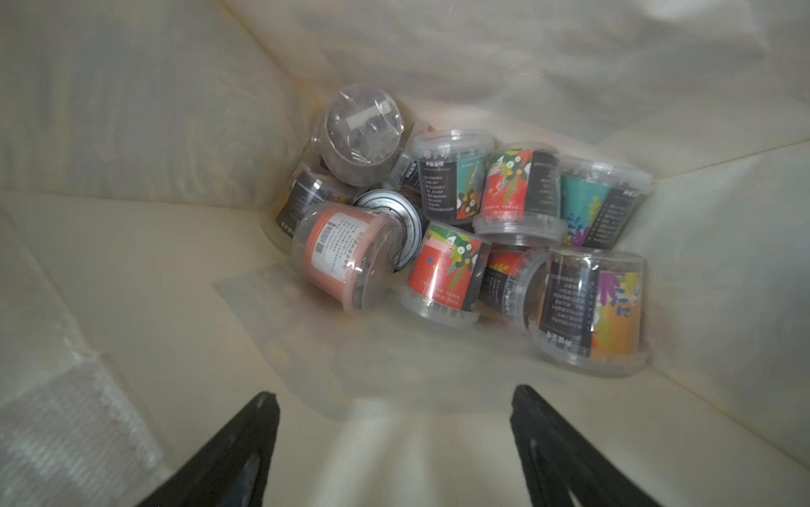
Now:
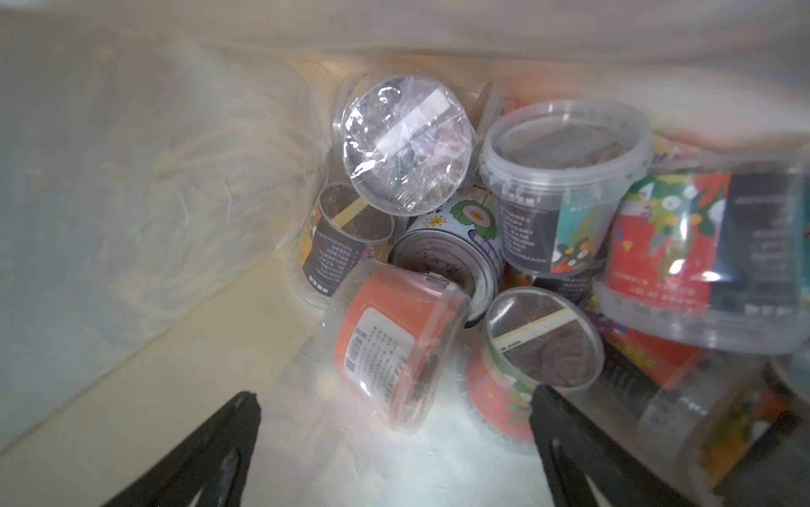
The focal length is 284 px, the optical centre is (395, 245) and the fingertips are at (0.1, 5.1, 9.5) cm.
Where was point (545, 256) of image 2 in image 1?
[453, 204]
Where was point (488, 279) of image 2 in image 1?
[416, 227]
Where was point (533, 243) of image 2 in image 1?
[445, 195]
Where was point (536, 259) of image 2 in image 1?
[448, 208]
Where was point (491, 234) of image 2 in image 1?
[419, 205]
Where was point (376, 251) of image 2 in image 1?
[339, 201]
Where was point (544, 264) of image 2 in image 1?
[452, 212]
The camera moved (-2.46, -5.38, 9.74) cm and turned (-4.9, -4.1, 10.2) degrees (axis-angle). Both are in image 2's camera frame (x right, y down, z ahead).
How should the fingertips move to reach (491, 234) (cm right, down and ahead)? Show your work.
Match in image 1: (419, 205)
Lens distortion: small
With the camera's turn undone = (419, 205) rotated by (4.9, 4.1, -10.2) degrees = (430, 174)
Parallax in x = 430 - 491 = -61 px
Pixels from centre = 430 - 395 = 35 px
Depth = (focal length · move right - pixels from centre · move ahead) / parallax = (284 · (-2.46) - 35 · 9.74) / (-61) = (-698.64 - 340.9) / (-61) = -1039.54 / (-61) = 17.0 cm
Right of the camera = (x - centre x) · depth / focal length = (491 - 395) · 17.0 / 284 = 5.7 cm
Down from the camera = (y - centre y) · depth / focal length = (234 - 245) · 17.0 / 284 = -0.7 cm
Offset = (right, down, depth) - fingertips = (5.7, -0.7, 17.0) - (0.1, 5.1, 9.5) = (5.6, -5.8, 7.5) cm
Between the fingers? no
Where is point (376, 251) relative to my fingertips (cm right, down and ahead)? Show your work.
Match in image 1: (339, 201)
Lens distortion: small, but non-square pixels can throw off triangulation
Estimated depth ≈ 18.8 cm
Right of the camera = (x - centre x) · depth / focal length = (376 - 395) · 18.8 / 284 = -1.3 cm
Down from the camera = (y - centre y) · depth / focal length = (251 - 245) · 18.8 / 284 = 0.4 cm
Offset = (right, down, depth) - fingertips = (-1.3, 0.4, 18.8) - (0.1, 5.1, 9.5) = (-1.4, -4.7, 9.3) cm
Between the fingers? no
